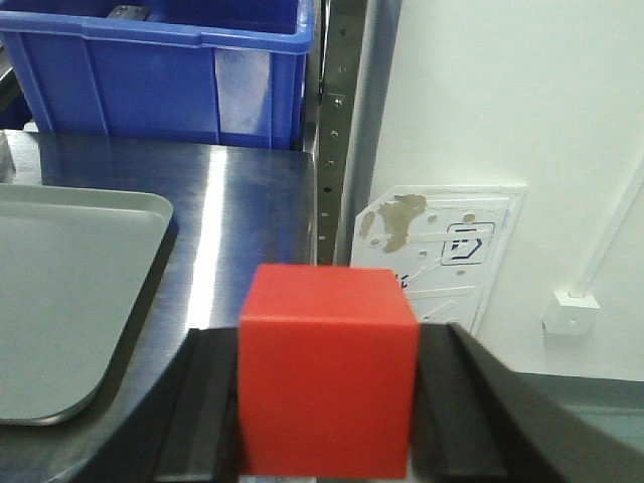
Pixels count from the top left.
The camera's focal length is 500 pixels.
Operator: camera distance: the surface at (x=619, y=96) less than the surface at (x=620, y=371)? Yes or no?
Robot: Yes
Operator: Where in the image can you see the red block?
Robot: (x=327, y=367)
